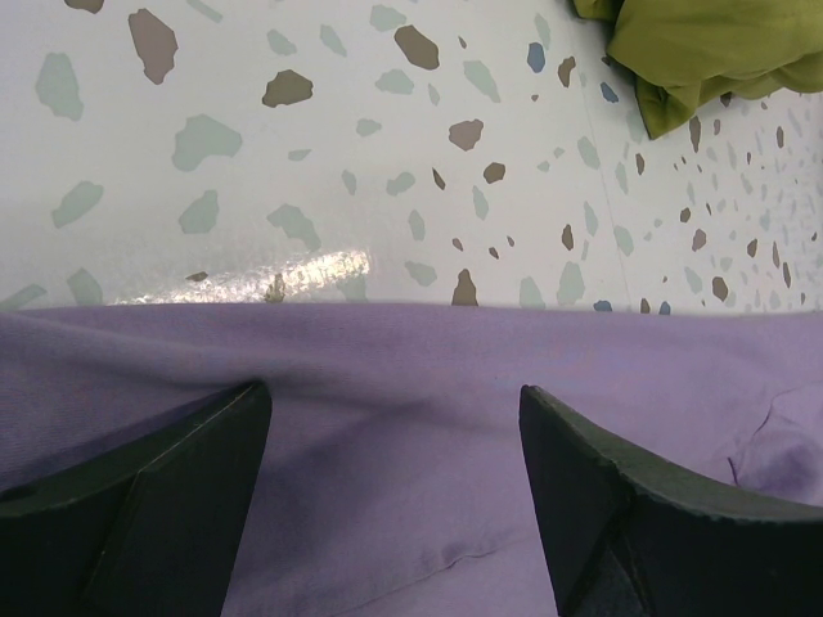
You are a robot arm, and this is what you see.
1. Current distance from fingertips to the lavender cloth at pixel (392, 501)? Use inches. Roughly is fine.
2 in.
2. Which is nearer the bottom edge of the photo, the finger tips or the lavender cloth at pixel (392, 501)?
The lavender cloth at pixel (392, 501).
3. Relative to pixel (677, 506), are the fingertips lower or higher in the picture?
Higher.
